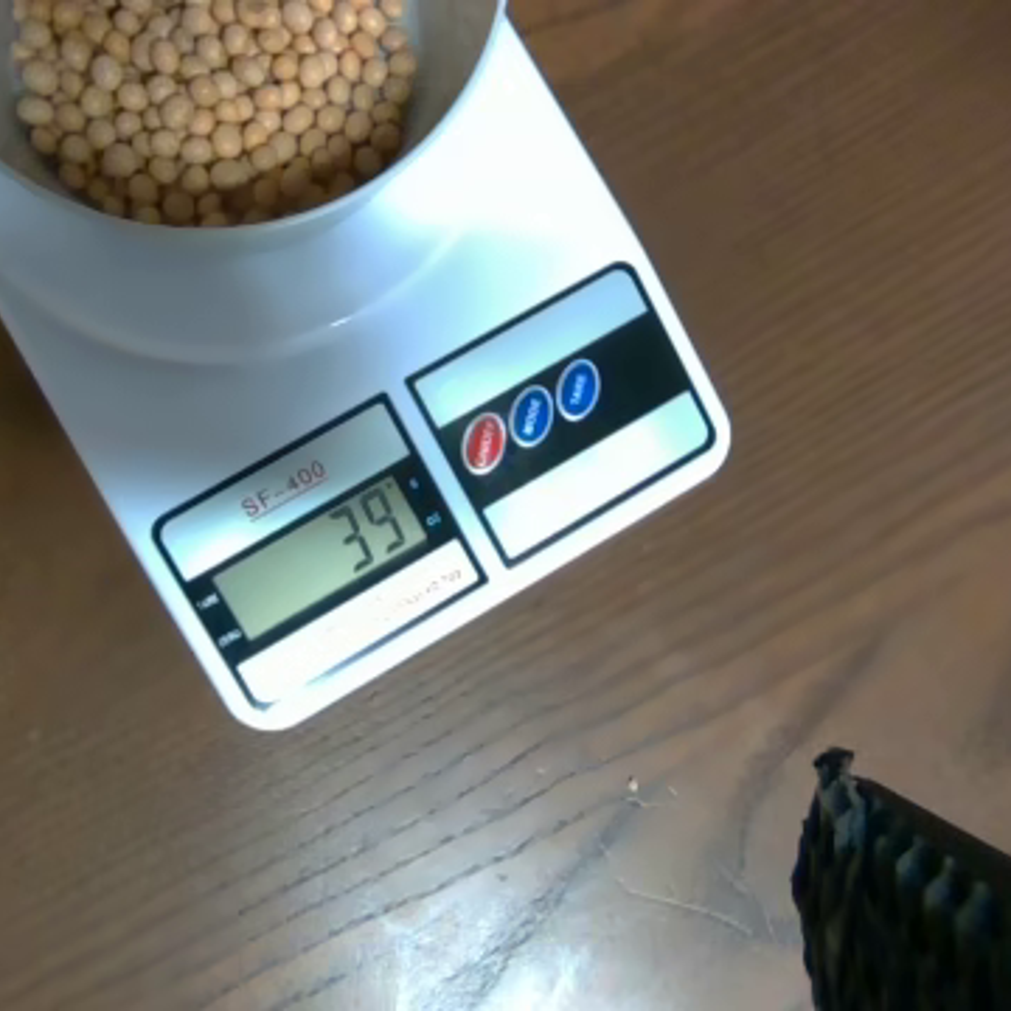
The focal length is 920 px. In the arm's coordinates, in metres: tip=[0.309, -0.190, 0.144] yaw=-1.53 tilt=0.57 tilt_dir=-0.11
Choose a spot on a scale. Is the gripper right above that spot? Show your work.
Scale: pixel (582, 209)
Going straight down, the gripper lands at: (325, 700)
Offset right in the picture ~ 0.064 m
Offset up in the picture ~ 0.127 m
Picture right, in the arm's axes = (cos(yaw), sin(yaw)) = (cos(-1.53), sin(-1.53)) = (0.041, -0.999)
Picture up, in the arm's axes = (-sin(yaw), cos(yaw)) = (0.999, 0.041)
Move = offset right * picture right + offset up * picture up = 0.064 * (0.041, -0.999) + 0.127 * (0.999, 0.041) = (0.129, -0.059) m
Target = tip + move = (0.309, -0.190) + (0.129, -0.059) = (0.438, -0.249) m
Distance to move = sqrt(0.129**2 + (-0.059)**2) = 0.142 m
Lined up (within 0.02 m)? 0.142 >= 0.02, so no
